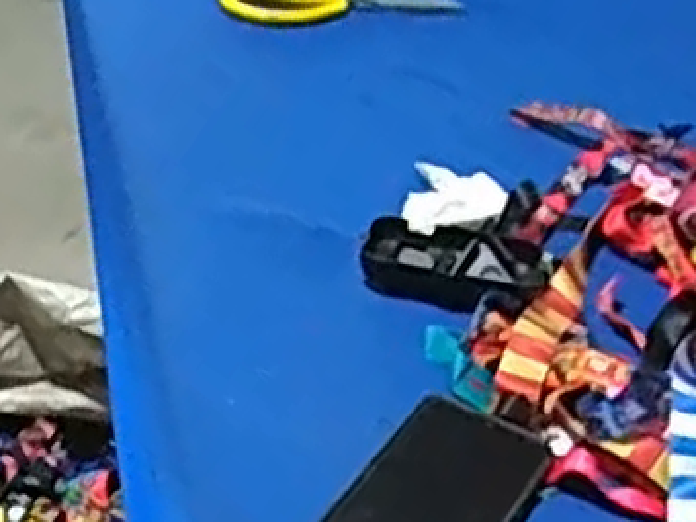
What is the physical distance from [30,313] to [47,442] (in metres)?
0.131

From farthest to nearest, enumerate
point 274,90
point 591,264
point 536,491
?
point 274,90, point 591,264, point 536,491

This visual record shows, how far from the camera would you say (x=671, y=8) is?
4.876 feet

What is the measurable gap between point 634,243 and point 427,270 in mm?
154

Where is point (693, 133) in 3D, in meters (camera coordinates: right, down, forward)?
(0.257, -0.095, 0.992)

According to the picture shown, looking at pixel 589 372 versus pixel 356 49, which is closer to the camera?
pixel 589 372

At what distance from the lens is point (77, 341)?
1248 mm

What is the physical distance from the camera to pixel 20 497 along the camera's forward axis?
3.836ft

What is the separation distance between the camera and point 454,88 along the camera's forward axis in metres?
1.106

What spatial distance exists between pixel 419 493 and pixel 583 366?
0.136 meters

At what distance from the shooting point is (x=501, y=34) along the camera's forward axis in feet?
3.787

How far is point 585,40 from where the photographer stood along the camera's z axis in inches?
57.58

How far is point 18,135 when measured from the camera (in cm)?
233.0

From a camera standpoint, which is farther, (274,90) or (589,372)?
(274,90)

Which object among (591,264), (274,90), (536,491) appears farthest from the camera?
(274,90)

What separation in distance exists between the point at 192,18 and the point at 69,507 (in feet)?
1.482

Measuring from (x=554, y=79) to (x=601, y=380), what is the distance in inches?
18.74

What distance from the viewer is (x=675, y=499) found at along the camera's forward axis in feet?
2.206

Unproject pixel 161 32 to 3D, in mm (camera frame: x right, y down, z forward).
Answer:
(-161, -197, 1113)

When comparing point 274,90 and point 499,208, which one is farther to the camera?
point 274,90

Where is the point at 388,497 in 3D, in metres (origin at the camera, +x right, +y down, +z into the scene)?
(0.019, 0.116, 0.644)

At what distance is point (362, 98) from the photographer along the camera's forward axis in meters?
1.097

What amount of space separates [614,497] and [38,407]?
2.361ft
